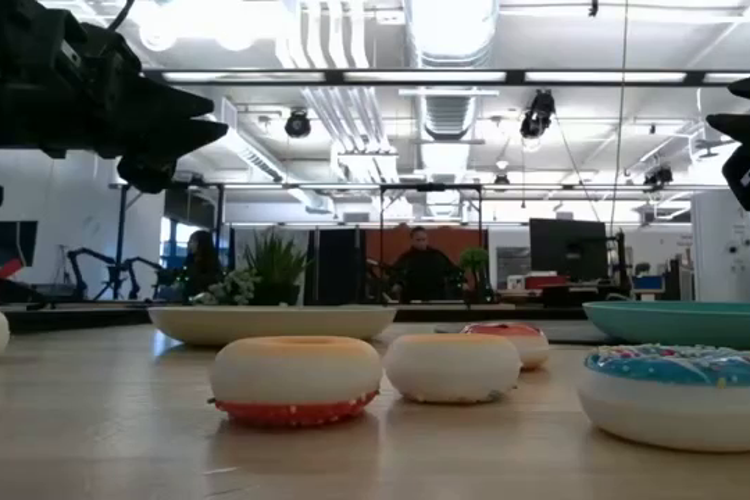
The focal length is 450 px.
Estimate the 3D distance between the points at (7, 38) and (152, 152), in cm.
13.6
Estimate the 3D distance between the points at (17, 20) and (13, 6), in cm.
1.1
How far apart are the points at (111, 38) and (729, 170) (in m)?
0.583
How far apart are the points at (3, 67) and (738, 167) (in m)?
0.666
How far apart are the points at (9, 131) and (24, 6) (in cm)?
11.5
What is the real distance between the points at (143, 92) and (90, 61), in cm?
3.9
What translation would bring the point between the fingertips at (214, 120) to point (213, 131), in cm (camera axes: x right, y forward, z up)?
-0.8, 1.3, -0.7
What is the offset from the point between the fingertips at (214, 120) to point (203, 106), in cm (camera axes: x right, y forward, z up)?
0.0, -1.8, 0.7
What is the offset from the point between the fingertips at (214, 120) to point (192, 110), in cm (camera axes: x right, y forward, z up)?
-0.7, -2.3, 0.2
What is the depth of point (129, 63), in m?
0.427
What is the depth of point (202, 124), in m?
0.421
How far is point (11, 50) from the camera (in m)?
0.380
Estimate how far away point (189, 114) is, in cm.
38.2
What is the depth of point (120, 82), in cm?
36.8
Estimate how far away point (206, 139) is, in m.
0.419
